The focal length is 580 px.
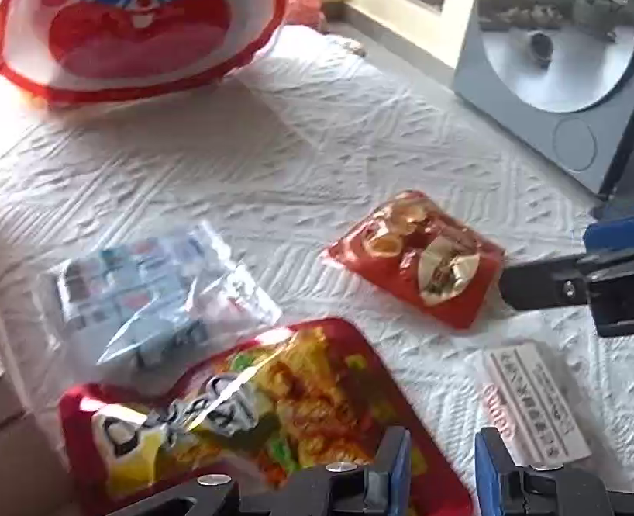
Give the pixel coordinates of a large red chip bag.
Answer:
[251, 410]

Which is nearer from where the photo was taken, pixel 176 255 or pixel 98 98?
pixel 176 255

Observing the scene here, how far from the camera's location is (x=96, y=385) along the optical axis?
202mm

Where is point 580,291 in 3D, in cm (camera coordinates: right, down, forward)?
(7.3, 0.9, 14.9)

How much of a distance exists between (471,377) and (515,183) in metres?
0.160

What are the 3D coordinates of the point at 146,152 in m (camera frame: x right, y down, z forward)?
(-0.104, -0.063, 0.334)

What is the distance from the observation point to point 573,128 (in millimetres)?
1312

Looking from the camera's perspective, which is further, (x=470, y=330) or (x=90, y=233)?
(x=90, y=233)

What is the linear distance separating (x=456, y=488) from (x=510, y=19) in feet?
4.804

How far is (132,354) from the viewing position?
0.208 m

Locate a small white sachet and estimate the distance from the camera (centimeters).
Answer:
(534,406), 21.7 centimeters

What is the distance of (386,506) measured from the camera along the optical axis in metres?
0.094

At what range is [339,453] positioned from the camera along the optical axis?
19.0 cm

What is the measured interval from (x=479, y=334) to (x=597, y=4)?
121.9 cm

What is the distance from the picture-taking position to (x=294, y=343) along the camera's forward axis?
0.220 m

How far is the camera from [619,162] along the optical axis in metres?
1.220

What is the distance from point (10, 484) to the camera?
0.151 m

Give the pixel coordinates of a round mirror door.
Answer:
(584, 37)

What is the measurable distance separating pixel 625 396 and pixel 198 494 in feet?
0.679

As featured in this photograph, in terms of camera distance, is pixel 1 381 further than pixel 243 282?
No
